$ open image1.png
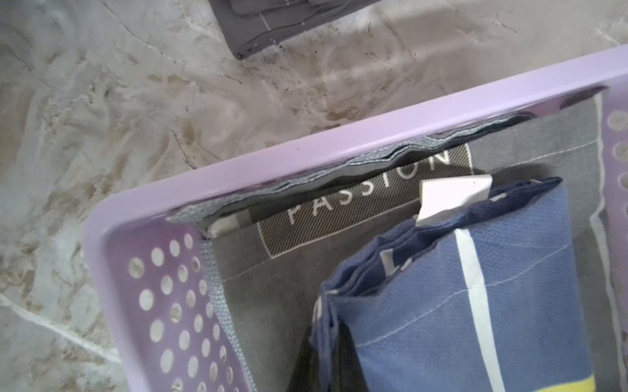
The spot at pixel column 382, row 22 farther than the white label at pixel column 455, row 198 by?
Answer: 6.6 centimeters
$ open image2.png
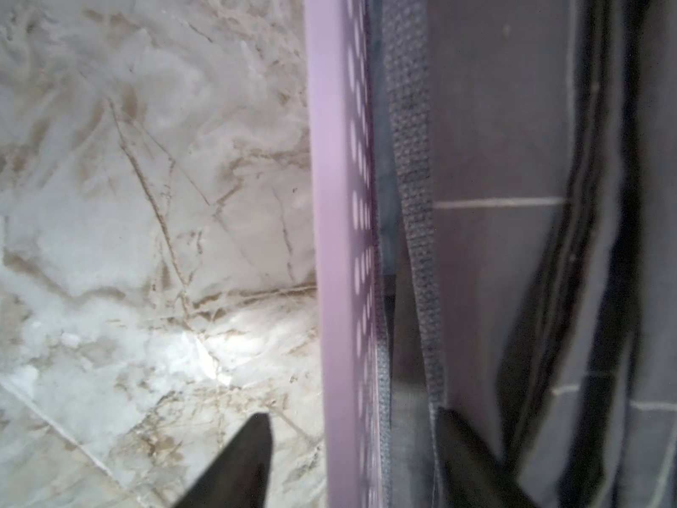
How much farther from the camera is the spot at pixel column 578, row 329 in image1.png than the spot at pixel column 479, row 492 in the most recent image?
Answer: 5.8 centimeters
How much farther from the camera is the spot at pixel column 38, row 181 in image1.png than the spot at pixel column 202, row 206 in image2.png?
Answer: 4.1 centimeters
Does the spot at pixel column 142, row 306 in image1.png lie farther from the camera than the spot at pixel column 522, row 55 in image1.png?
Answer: no
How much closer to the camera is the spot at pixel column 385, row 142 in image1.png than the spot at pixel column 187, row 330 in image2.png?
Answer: 4.7 centimeters
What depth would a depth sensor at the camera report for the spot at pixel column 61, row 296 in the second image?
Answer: 16.0 centimeters
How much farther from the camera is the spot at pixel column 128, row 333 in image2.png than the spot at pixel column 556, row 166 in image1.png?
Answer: 4.0 centimeters
